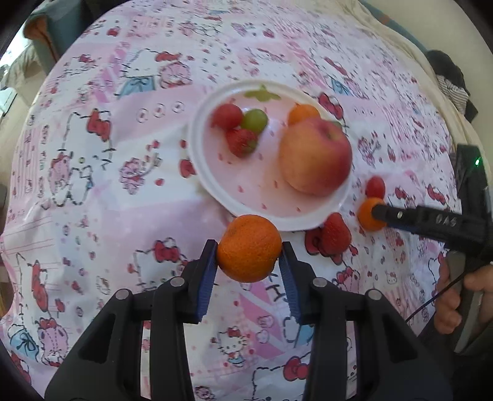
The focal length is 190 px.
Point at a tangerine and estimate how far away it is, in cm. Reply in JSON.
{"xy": [249, 250], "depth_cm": 9.8}
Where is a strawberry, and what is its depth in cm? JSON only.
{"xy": [336, 234], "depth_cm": 17.0}
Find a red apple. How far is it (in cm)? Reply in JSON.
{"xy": [315, 153], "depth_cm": 15.6}
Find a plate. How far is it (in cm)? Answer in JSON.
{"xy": [249, 185], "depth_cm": 20.1}
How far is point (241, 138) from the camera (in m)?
0.185
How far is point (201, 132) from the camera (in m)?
0.187
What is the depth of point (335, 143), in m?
0.158
